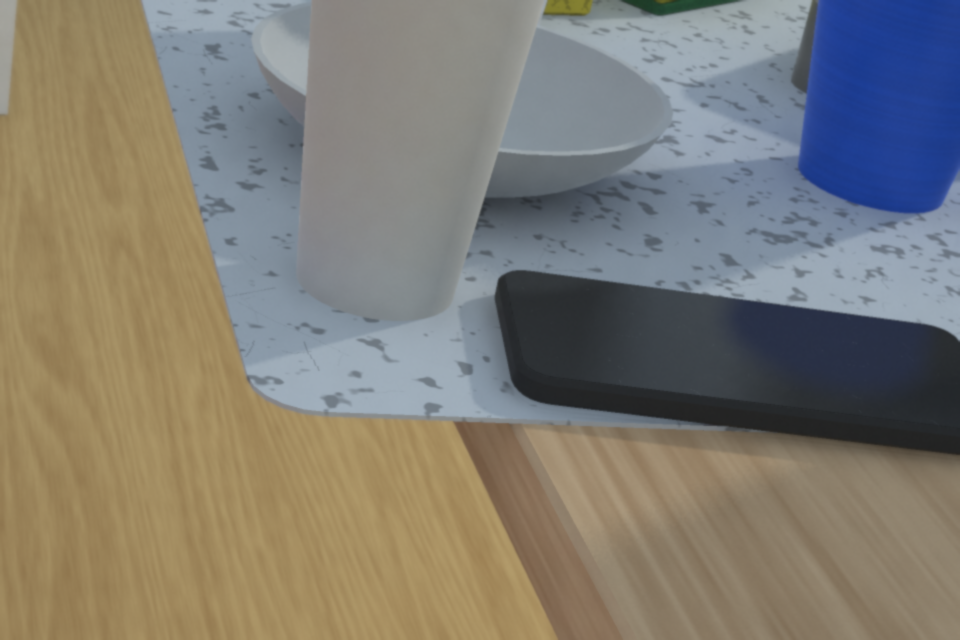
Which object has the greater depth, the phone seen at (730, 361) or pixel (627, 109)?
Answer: pixel (627, 109)
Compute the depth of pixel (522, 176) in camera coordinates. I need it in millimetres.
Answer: 587 millimeters
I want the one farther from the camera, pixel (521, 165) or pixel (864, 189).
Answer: pixel (864, 189)
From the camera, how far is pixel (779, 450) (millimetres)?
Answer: 507 millimeters
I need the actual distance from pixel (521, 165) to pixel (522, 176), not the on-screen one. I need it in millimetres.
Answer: 7 millimeters
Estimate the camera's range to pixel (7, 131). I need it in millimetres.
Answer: 2647 millimeters
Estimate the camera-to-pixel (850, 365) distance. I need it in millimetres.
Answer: 541 millimeters
